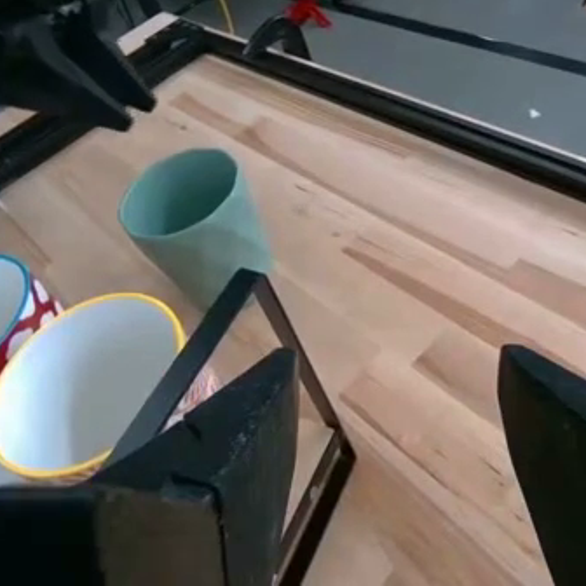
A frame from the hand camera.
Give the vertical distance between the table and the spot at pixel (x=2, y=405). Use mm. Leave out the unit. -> 152
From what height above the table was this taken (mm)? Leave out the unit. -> 326
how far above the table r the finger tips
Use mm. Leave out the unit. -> 230
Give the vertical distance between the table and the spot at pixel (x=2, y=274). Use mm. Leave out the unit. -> 150
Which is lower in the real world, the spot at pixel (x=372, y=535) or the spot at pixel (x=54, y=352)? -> spot at pixel (x=372, y=535)
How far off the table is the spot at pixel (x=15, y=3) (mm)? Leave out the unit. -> 224
